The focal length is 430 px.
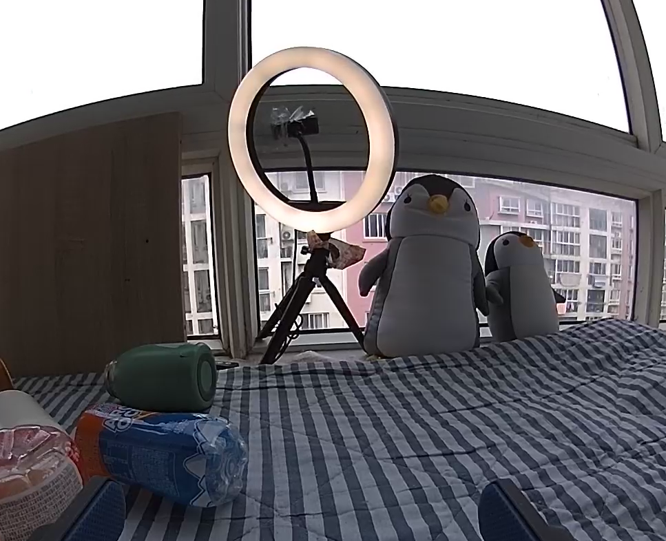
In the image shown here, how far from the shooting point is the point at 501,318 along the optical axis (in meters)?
0.661

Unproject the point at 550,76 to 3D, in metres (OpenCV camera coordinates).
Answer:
(0.468, -0.443, 0.768)

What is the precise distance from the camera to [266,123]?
0.616 meters

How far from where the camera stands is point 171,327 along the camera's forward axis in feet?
1.917

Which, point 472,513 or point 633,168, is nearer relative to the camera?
point 472,513

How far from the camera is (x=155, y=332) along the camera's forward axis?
0.581 meters

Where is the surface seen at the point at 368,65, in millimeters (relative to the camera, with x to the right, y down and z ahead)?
(69, -381, 719)

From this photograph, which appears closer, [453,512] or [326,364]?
[453,512]

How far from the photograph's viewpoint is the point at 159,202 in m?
0.592

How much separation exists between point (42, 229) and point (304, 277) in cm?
42.9

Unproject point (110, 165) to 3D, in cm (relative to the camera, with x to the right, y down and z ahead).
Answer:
(-33.6, -17.8, 58.4)

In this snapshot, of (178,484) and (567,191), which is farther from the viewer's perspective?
(567,191)

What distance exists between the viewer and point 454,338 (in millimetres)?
615

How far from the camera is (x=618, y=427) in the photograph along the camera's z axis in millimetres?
335

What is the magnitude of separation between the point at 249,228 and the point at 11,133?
0.498m

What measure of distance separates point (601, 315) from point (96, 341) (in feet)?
3.294

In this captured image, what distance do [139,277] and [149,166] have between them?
0.560 ft

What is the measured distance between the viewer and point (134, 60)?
2.099ft

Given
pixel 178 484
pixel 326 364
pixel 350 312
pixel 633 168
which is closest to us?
pixel 178 484

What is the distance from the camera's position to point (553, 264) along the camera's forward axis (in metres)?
0.800

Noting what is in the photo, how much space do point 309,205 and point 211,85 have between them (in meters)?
0.281

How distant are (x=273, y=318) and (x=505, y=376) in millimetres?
367

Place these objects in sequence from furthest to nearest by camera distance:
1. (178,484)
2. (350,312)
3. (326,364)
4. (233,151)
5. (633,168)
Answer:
(633,168)
(350,312)
(233,151)
(326,364)
(178,484)
